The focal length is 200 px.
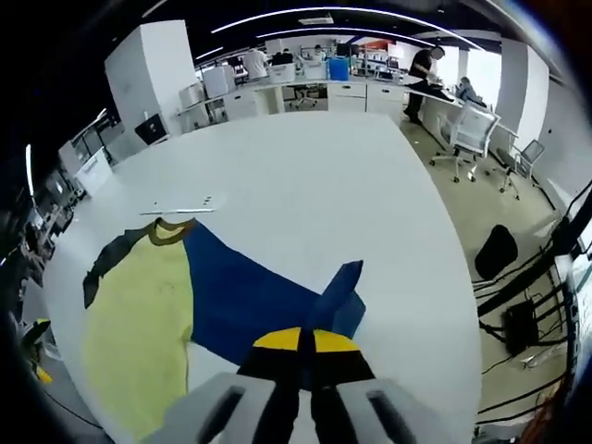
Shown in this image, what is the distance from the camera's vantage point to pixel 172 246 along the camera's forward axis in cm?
30.9

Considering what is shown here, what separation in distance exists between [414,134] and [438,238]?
9.293 feet

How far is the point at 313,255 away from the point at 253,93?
7.173ft

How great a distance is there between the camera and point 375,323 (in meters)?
0.210

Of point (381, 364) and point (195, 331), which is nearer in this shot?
point (381, 364)

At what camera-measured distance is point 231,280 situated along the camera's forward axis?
25.8 cm

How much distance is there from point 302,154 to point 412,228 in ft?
1.049

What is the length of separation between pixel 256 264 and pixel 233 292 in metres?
0.053

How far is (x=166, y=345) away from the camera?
199 mm

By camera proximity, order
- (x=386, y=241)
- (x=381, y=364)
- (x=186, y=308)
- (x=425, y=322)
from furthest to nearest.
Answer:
1. (x=386, y=241)
2. (x=186, y=308)
3. (x=425, y=322)
4. (x=381, y=364)

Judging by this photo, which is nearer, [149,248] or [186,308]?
[186,308]

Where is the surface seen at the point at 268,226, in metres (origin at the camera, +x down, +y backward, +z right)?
(-0.021, -0.322, -0.059)

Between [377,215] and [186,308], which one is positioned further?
[377,215]

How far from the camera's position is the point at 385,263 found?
0.259 metres

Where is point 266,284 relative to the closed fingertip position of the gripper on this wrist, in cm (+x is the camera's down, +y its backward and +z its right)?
(0.5, -12.2, -6.0)

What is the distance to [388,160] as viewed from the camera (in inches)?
16.67

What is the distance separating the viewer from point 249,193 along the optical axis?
0.383m

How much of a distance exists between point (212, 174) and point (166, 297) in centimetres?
33.9

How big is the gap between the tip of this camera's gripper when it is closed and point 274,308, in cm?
11.5

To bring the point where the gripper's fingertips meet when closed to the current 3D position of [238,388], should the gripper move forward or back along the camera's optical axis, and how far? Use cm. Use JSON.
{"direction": "back", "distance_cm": 7.7}

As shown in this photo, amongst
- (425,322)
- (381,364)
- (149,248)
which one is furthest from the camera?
(149,248)

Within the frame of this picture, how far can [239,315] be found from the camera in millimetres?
224

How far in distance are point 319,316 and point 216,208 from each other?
1.076 feet

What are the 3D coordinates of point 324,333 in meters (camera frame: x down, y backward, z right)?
(0.054, -0.102, 0.012)

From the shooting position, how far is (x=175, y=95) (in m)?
1.732

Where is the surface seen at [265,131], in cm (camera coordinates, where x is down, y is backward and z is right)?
(-37.4, -59.9, -13.2)

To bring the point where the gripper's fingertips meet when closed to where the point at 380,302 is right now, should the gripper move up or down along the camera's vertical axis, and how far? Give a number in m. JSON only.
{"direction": "down", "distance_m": 0.026}
